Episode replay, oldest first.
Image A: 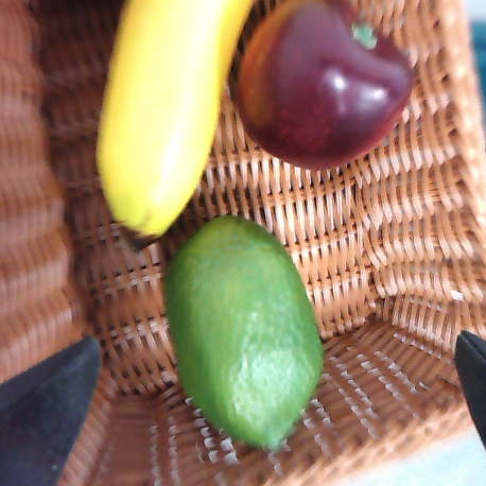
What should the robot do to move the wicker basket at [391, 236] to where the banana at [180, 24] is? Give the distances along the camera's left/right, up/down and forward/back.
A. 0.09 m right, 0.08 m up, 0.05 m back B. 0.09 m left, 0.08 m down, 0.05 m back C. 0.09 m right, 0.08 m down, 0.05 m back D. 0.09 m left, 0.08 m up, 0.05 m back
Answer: D. 0.09 m left, 0.08 m up, 0.05 m back
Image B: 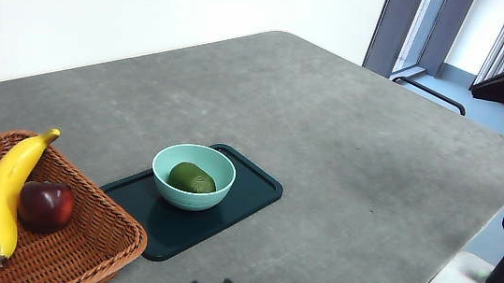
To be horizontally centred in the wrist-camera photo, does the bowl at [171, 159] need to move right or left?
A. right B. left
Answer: A. right
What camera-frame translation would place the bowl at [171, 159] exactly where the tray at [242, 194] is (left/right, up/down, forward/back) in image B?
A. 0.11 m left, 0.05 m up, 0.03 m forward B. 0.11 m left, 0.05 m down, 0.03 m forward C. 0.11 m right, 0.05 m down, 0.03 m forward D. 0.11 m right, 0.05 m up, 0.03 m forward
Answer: C. 0.11 m right, 0.05 m down, 0.03 m forward
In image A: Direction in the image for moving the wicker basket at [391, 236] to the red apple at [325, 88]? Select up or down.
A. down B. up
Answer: B. up
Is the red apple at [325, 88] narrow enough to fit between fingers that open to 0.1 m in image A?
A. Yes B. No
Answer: A. Yes
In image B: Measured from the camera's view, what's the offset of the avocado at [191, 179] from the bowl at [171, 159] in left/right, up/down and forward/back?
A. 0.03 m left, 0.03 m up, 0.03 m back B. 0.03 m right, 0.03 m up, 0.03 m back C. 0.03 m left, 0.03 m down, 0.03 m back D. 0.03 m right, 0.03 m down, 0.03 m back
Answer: D. 0.03 m right, 0.03 m down, 0.03 m back
